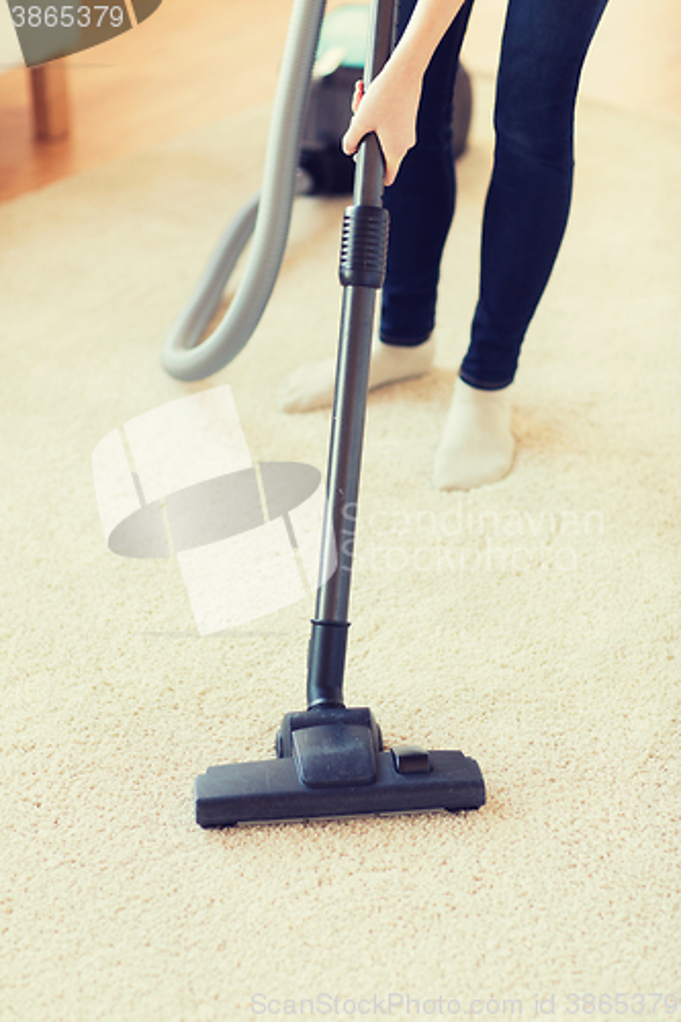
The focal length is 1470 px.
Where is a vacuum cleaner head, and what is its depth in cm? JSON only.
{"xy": [336, 775], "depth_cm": 130.2}
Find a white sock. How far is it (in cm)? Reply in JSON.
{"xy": [379, 375], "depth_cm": 198.4}
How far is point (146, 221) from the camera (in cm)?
246.7
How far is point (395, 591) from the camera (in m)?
1.632
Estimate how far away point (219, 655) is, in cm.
153.5
